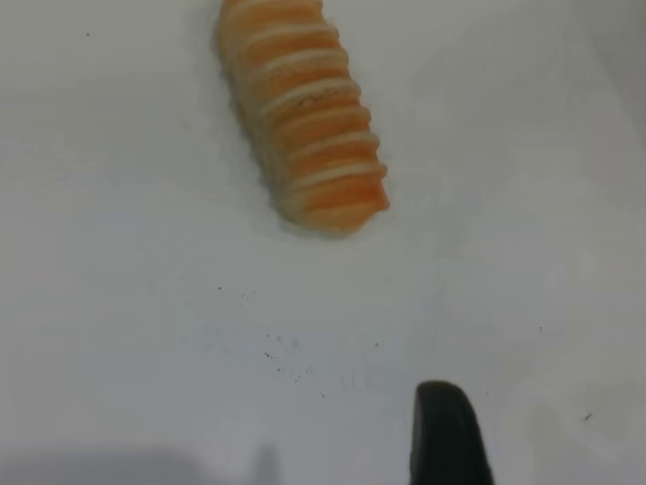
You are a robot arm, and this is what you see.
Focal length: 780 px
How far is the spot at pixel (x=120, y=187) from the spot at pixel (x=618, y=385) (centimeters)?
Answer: 29.0
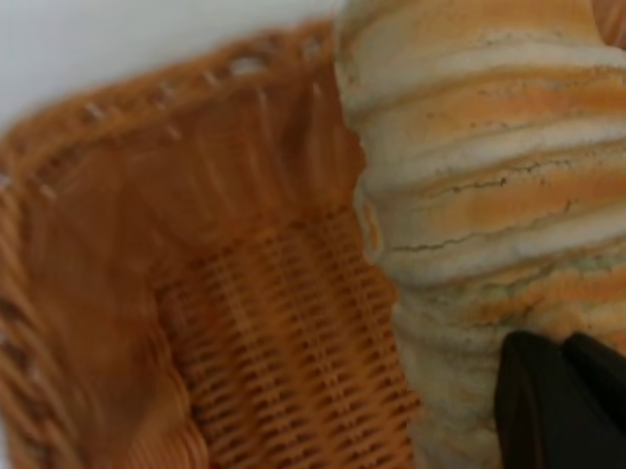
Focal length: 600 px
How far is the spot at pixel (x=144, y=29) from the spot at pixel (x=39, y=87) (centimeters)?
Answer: 5.3
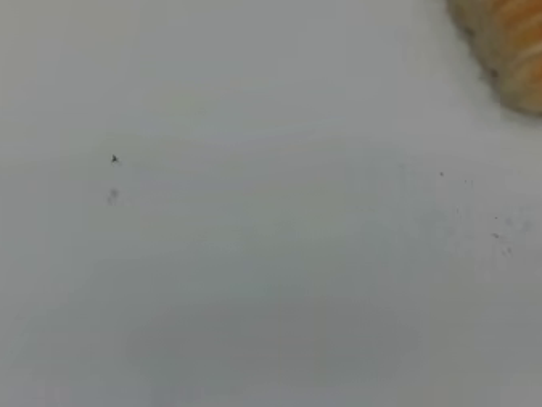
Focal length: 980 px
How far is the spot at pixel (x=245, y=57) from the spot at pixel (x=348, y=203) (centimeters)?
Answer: 10.4
